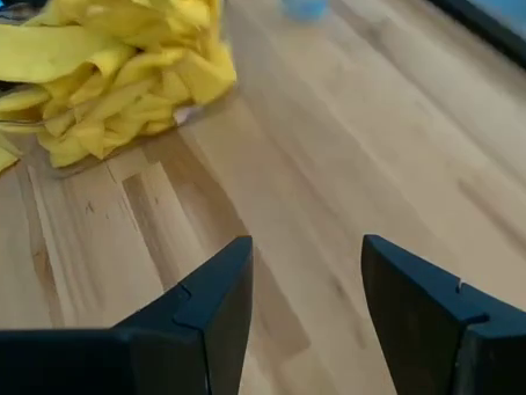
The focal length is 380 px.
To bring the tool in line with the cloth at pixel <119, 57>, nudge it left.
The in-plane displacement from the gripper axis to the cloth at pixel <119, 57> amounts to 6.1 in to the left and 1.8 in up.
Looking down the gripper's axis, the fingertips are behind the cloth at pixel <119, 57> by 10.6 in.
